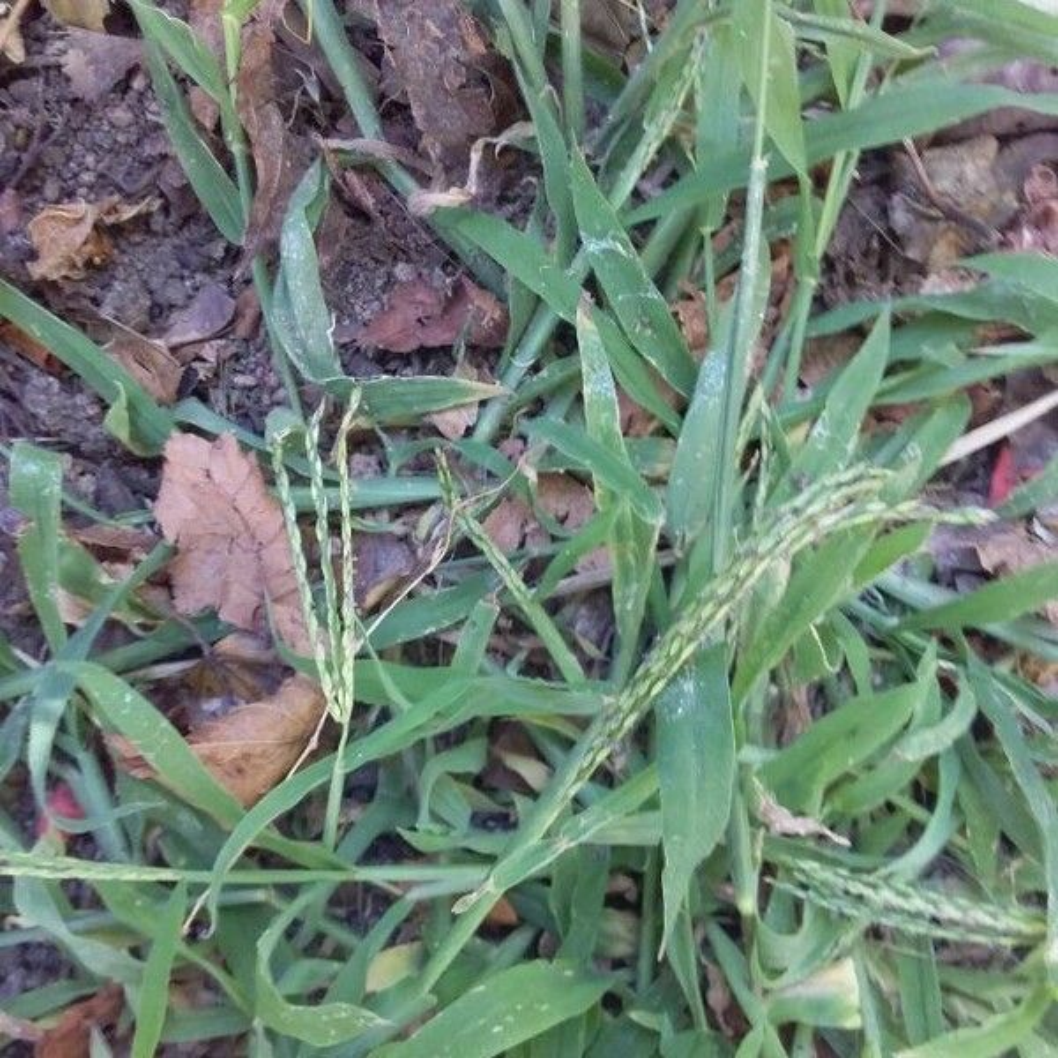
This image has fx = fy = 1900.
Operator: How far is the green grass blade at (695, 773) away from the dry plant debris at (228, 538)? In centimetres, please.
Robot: Approximately 11.5 cm.
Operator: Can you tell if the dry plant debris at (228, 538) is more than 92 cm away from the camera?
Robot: no
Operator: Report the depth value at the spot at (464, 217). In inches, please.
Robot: The spot at (464, 217) sits about 16.1 in away.
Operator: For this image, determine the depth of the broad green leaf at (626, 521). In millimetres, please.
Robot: Looks like 377 mm.
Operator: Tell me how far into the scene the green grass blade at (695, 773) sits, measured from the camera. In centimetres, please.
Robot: The depth is 35.3 cm.
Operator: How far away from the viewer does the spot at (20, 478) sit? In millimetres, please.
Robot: 389 mm.
